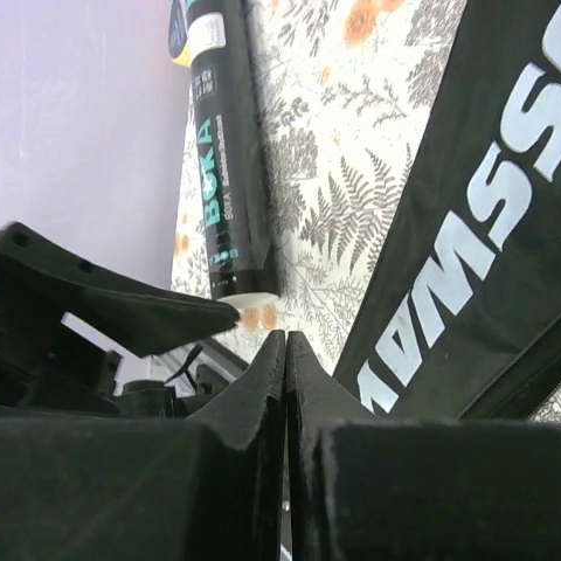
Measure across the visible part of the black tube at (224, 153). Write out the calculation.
True size: about 6.4 cm
Edge pixels: (199, 156), (260, 150)
Size in the image = sqrt((260 - 199)^2 + (156 - 150)^2) = 61 px
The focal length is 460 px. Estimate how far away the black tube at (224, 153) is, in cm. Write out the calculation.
Distance = focal length * true size / size in the image = 460 * 6.4 / 61 = 48.3 cm
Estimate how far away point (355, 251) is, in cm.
37.2
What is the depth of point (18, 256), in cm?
21.4
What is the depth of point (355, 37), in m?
0.378
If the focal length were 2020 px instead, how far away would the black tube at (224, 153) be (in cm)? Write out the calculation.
Distance = focal length * true size / size in the image = 2020 * 6.4 / 61 = 211.9 cm
